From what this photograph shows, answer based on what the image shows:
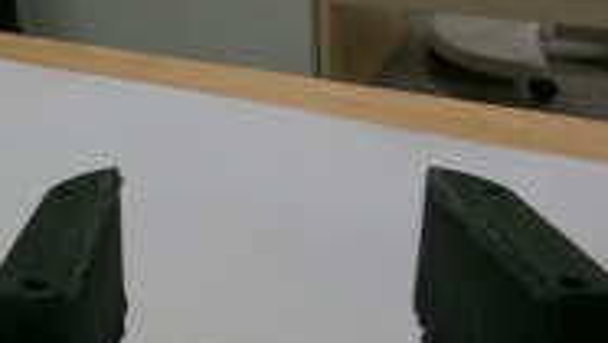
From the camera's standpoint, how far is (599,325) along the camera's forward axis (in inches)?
2.94

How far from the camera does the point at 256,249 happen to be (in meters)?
0.38

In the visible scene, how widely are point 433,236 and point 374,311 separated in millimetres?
241

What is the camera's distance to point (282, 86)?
1.922 ft

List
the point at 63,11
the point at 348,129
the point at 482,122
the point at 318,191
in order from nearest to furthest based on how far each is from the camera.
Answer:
the point at 318,191, the point at 348,129, the point at 482,122, the point at 63,11

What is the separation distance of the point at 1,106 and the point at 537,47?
5.238 feet

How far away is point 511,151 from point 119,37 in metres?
1.51

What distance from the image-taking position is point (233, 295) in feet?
1.13

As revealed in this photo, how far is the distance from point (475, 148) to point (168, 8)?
1382 millimetres

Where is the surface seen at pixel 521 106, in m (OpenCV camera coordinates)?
(0.528, -0.161, 1.840)

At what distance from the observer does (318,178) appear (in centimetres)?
43.7

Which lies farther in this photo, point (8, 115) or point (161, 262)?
point (8, 115)

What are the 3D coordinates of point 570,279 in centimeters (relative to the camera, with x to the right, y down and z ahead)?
(2.7, 1.1, 7.7)

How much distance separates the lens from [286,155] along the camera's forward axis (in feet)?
1.51

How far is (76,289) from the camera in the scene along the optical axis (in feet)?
0.24

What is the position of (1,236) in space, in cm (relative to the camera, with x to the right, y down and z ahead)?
(-17.3, 3.8, 38.9)

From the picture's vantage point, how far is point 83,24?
1.82m

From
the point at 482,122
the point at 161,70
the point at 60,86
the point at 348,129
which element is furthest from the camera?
the point at 161,70

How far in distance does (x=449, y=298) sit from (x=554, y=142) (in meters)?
0.43

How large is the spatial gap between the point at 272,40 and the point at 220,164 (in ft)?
4.12

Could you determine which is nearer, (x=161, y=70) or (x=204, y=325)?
(x=204, y=325)

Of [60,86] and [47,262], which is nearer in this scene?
[47,262]

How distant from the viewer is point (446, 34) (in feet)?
6.46
